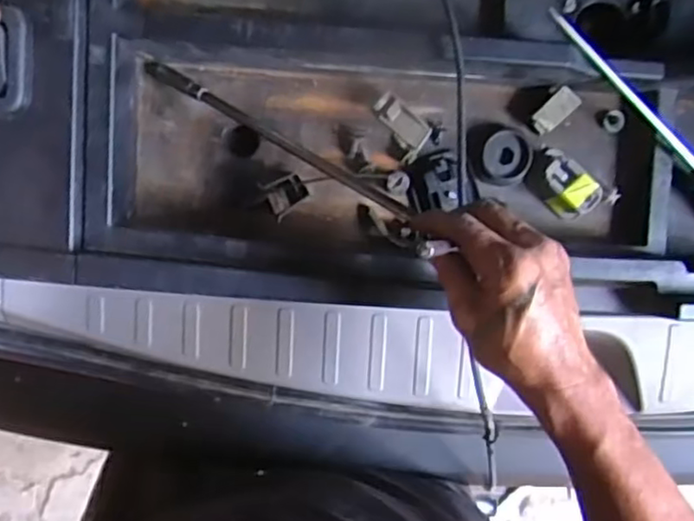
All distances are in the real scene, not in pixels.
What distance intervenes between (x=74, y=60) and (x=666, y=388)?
0.573 metres

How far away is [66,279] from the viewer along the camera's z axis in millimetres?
484

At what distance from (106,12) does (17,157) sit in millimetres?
126

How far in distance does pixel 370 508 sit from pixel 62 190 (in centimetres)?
31.4

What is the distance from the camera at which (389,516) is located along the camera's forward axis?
1.325ft

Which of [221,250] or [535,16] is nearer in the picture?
[221,250]

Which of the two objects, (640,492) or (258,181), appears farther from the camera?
(258,181)

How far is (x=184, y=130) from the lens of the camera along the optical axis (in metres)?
0.566

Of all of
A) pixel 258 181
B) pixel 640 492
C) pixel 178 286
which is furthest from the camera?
pixel 258 181

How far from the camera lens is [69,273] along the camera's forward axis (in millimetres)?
483

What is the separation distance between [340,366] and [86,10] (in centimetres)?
34.5

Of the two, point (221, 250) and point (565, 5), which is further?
point (565, 5)

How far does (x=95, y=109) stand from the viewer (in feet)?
1.636

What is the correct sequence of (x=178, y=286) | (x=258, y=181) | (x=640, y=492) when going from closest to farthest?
(x=640, y=492) < (x=178, y=286) < (x=258, y=181)

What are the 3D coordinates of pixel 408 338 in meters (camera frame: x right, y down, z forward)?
(0.054, 0.068, 0.580)

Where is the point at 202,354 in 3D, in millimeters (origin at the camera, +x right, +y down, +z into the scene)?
(-123, 80, 568)

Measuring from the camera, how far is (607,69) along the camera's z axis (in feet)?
1.740

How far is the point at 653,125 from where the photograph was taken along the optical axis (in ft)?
1.915

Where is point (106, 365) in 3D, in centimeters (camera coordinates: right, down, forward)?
(-21.2, 9.2, 58.3)

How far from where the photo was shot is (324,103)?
58.0 centimetres

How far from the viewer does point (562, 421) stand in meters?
0.396

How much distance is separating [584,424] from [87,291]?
0.400 m

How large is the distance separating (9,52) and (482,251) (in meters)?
0.352
